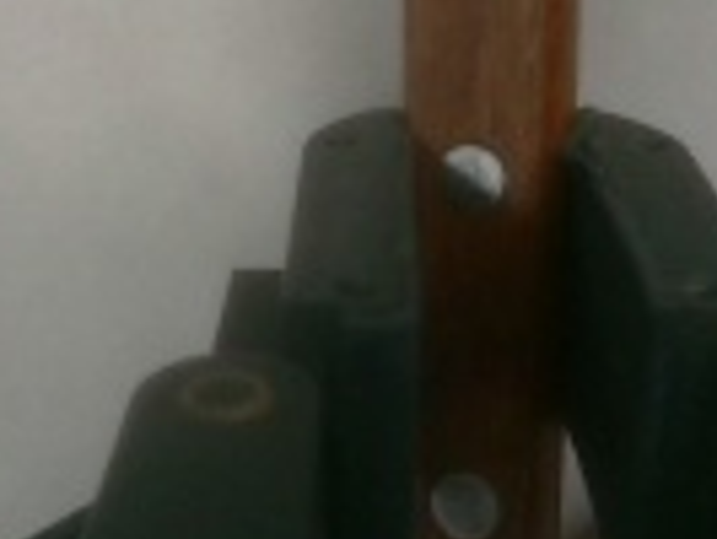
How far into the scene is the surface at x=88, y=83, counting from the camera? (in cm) I'd estimate 12.9 cm.
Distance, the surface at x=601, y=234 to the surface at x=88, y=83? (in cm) Estimated: 6.9 cm.
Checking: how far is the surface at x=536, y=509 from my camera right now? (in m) Roughly 0.088 m.
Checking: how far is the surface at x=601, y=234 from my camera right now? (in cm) Roughly 8.1 cm from the viewpoint.
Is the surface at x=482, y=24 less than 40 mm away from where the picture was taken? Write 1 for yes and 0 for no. 0
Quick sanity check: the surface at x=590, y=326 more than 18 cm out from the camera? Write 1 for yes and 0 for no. 0
